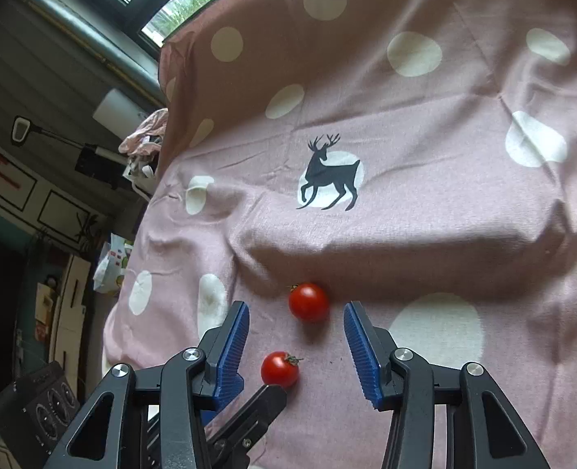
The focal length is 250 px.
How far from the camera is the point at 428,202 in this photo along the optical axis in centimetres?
15.1

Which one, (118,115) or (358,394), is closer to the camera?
(358,394)

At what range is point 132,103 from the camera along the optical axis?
0.787m

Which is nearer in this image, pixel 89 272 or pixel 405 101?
pixel 405 101

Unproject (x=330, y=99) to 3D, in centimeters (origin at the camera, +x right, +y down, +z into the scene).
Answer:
(5.0, -16.4, 27.0)

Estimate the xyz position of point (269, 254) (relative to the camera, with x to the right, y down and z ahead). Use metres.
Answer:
(-0.014, 0.015, 0.192)

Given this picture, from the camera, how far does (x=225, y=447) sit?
81 mm

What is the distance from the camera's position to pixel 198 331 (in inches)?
8.80

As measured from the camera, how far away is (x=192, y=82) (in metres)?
0.402

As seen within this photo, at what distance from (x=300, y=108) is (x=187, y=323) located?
0.293 meters

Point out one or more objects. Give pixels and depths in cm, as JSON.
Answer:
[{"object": "cloth", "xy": [399, 248], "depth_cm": 14.1}, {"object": "floor", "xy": [92, 317], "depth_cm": 142.5}]

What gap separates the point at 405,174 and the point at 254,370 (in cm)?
20.1

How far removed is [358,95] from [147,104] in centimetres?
99.9

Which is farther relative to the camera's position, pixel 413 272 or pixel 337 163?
pixel 337 163

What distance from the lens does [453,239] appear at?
121 millimetres

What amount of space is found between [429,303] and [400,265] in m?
0.033

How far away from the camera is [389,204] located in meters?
0.172

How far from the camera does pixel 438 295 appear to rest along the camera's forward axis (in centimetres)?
13.8
